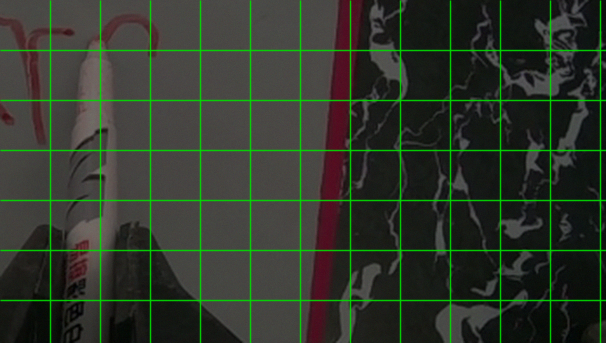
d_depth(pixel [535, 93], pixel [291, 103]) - 221 mm
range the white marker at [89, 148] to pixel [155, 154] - 49 mm
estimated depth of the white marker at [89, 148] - 150 mm
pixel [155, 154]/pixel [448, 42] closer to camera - pixel [155, 154]
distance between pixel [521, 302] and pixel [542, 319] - 13 mm
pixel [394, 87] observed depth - 404 mm
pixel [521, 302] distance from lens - 398 mm
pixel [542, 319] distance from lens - 399 mm
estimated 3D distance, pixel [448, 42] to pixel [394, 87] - 40 mm
